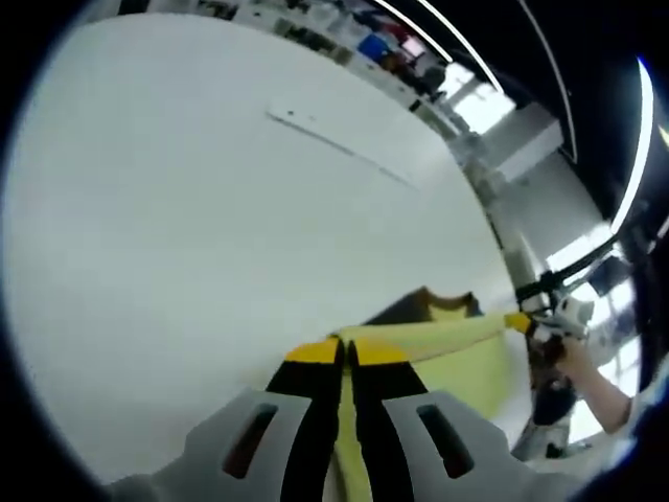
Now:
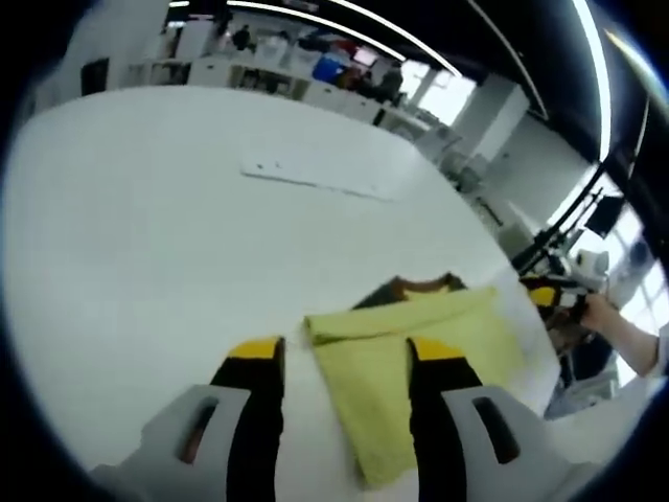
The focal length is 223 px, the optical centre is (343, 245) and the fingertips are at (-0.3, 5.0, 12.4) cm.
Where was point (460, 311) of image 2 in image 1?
[474, 339]
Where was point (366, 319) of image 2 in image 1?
[392, 334]
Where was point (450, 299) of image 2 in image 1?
[467, 324]
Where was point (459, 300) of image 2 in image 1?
[475, 327]
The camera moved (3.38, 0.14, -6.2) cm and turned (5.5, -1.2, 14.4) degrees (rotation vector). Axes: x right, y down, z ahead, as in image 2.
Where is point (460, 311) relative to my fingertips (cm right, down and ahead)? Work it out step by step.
Match in image 1: (474, 339)
Lens distortion: too large to triangulate
Depth by eye ~ 29.4 cm
Right of the camera ~ 17.6 cm
Down from the camera ~ 9.9 cm
Offset = (right, down, depth) - fingertips = (17.6, 9.9, 29.4) - (-0.3, 5.0, 12.4) = (17.9, 4.9, 17.0) cm
Would the fingertips close on that exact spot? no
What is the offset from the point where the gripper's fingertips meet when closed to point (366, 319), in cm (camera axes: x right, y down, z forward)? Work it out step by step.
Match in image 1: (392, 334)
Lens distortion: small
Corrected for the turn = (392, 334) rotated by (-5.5, 1.2, -14.4) degrees = (423, 344)
Disparity in x = 423 - 366 = 57 px
Pixels from centre = 423 - 343 = 80 px
Depth = (focal length * move right - pixels from centre * move ahead) / disparity = (223 * 3.38 - 80 * (-6.2)) / 57 = (753.74 - (-496)) / 57 = 1249.74 / 57 = 21.9 cm
Right of the camera ~ 2.3 cm
Down from the camera ~ 7.6 cm
Offset = (right, down, depth) - fingertips = (2.3, 7.6, 21.9) - (-0.3, 5.0, 12.4) = (2.6, 2.6, 9.5) cm
Would the fingertips close on that exact spot? no
